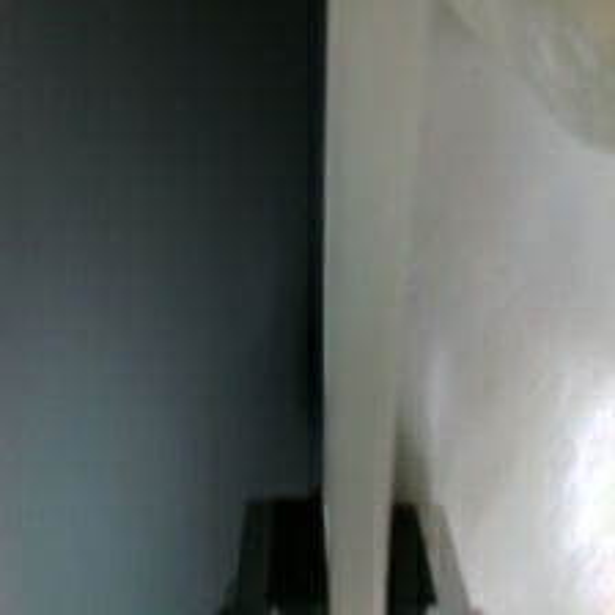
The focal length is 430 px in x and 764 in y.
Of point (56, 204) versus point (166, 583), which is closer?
point (56, 204)

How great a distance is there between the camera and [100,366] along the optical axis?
97mm

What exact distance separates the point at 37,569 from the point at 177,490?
0.042 meters

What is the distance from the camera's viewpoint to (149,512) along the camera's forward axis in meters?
0.107

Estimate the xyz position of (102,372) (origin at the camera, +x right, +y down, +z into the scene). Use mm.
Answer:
(-47, 9, 97)

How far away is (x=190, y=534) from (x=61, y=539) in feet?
0.109

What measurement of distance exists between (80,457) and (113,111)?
4.9cm

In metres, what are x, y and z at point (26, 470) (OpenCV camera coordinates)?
(-0.069, 0.023, 0.104)

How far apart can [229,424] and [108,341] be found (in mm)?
28

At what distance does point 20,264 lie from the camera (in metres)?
0.089

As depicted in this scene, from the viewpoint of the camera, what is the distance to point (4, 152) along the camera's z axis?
8.3cm

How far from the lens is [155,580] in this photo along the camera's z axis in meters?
0.113

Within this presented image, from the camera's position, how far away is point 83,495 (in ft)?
0.349

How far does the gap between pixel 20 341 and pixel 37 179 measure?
0.022m

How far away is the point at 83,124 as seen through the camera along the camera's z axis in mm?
83

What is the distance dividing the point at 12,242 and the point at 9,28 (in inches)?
0.94

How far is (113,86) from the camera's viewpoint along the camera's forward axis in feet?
0.265

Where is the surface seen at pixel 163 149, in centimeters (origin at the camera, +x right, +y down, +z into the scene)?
(-2.9, -1.7, 8.4)

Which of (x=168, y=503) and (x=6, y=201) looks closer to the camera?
(x=6, y=201)

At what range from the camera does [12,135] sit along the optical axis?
82 mm

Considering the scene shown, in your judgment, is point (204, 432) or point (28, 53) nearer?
point (28, 53)
